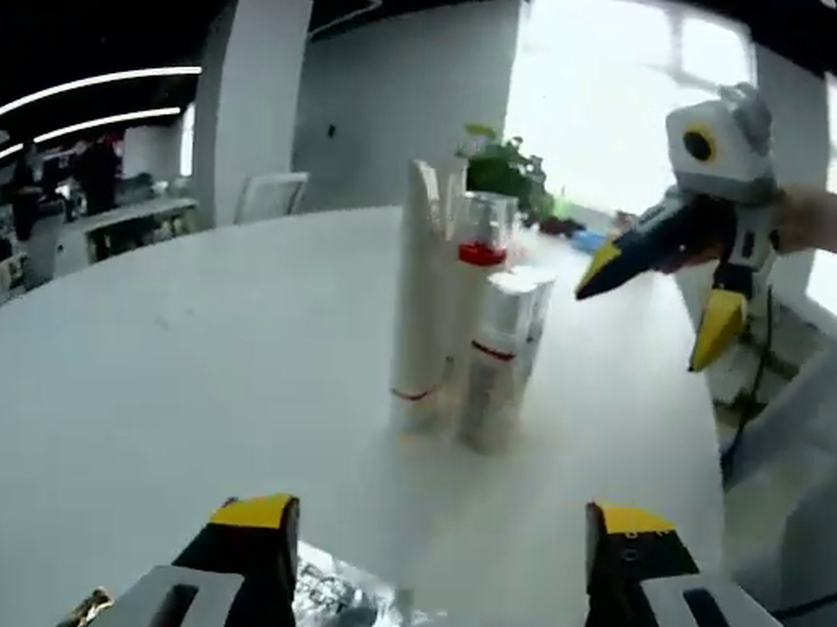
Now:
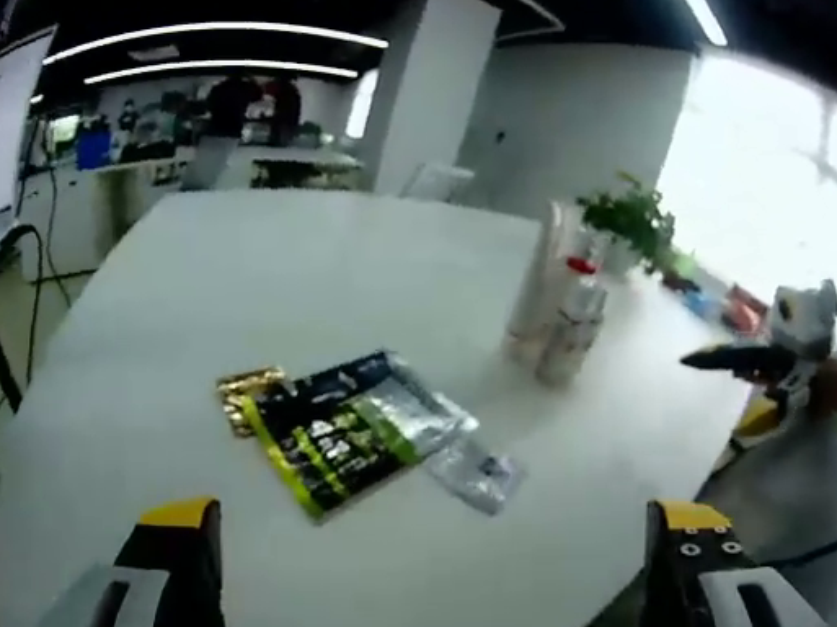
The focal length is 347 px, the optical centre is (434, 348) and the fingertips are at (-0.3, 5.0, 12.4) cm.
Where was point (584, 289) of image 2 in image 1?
[504, 297]
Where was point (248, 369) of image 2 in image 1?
[86, 593]
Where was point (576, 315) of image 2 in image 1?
[504, 345]
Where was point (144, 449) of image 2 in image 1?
out of view
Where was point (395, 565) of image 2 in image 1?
out of view
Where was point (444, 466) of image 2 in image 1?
out of view
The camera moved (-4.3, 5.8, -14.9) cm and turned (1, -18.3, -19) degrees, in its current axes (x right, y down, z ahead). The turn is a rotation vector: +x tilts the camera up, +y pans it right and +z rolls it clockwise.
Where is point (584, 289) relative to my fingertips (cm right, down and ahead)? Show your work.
Match in image 1: (504, 297)
Lens distortion: too large to triangulate
Depth: about 31.8 cm
Right of the camera: about 14.9 cm
Down from the camera: about -5.8 cm
Offset = (right, down, depth) - fingertips = (14.9, -5.8, 31.8) - (-0.3, 5.0, 12.4) = (15.2, -10.8, 19.4) cm
Is that point where the fingertips would close? no
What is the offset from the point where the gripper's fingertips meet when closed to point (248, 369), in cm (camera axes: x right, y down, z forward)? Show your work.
Match in image 1: (86, 593)
Lens distortion: too large to triangulate
Depth: about 27.8 cm
Right of the camera: about -16.6 cm
Down from the camera: about 1.9 cm
Offset = (right, down, depth) - fingertips = (-16.6, 1.9, 27.8) - (-0.3, 5.0, 12.4) = (-16.3, -3.1, 15.4) cm
Is that point where the fingertips would close? no
